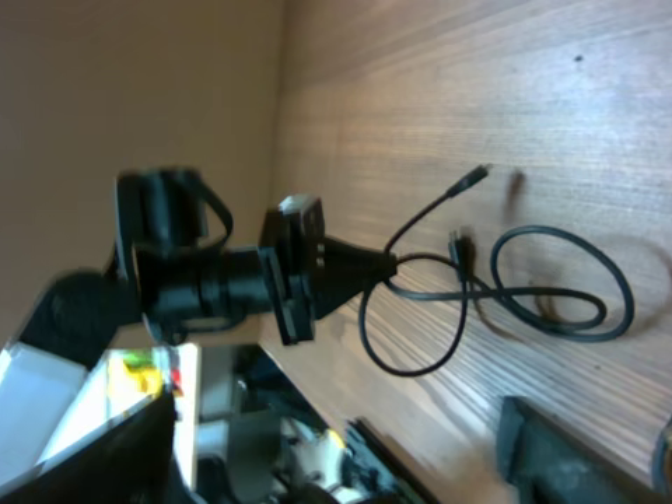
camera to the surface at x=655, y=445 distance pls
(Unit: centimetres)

About 29.6cm

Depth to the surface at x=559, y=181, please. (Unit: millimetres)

About 357mm

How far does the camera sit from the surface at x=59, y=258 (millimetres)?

About 779mm

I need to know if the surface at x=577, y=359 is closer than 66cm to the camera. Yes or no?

Yes

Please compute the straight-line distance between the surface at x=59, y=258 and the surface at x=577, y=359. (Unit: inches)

About 31.2in

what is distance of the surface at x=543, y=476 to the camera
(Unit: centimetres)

About 7.4cm

